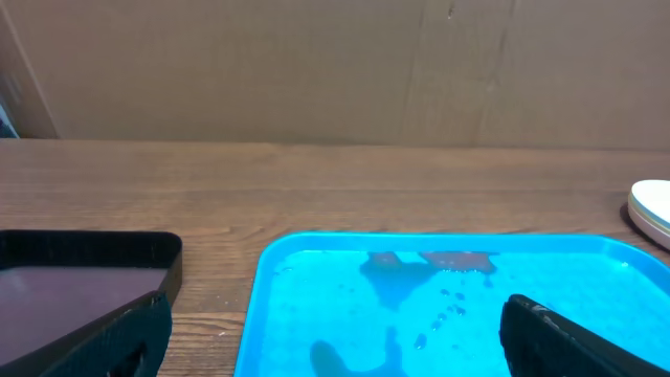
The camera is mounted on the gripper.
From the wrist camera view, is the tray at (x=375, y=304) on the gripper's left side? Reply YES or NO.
NO
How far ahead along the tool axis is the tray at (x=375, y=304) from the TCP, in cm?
Close to 15.6 cm.
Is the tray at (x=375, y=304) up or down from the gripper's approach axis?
Move down.
